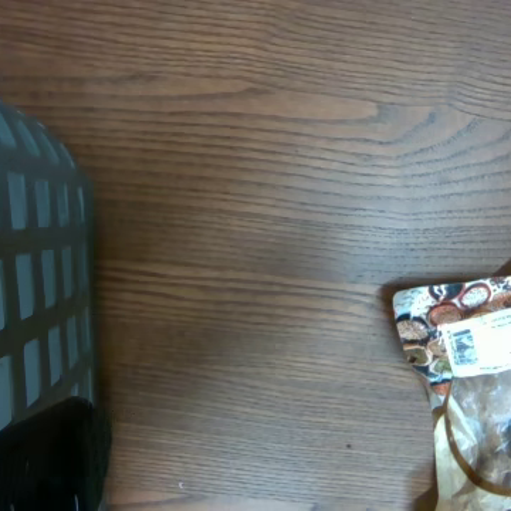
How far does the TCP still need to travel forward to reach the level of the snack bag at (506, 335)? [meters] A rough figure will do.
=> approximately 0.17m
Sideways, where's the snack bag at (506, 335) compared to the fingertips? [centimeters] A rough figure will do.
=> right: 11cm
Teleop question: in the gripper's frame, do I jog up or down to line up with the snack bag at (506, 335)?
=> down
